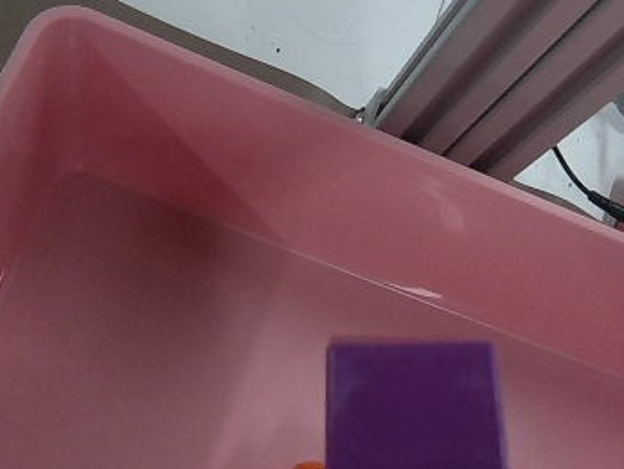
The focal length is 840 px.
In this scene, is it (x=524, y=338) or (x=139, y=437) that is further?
(x=524, y=338)

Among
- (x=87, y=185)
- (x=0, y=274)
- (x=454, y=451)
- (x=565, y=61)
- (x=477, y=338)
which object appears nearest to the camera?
(x=454, y=451)

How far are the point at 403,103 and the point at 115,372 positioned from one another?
0.149 m

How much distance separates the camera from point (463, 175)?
0.276 m

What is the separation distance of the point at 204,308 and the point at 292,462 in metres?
0.069

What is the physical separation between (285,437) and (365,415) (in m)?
0.190

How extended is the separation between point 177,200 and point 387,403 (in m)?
0.211

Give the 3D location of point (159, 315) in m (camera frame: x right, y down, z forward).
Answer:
(-0.059, 0.031, 0.331)

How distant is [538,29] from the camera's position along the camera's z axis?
0.261 metres

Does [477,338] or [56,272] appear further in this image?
[477,338]

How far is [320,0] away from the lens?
1.760 feet

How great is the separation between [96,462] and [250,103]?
14.1 cm

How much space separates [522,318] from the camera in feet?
1.162

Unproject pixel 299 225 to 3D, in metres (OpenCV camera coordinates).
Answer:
(-0.005, -0.004, 0.335)

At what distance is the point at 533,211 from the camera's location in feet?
0.927

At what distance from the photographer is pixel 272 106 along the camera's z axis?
0.271 m

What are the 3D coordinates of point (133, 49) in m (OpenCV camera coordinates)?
(-0.056, -0.058, 0.264)

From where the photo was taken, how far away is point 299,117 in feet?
0.893

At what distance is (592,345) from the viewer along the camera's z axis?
0.360m

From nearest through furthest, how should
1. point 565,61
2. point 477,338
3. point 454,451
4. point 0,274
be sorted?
point 454,451 < point 565,61 < point 0,274 < point 477,338

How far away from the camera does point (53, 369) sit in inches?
12.35

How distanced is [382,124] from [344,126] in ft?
0.239

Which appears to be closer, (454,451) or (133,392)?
(454,451)
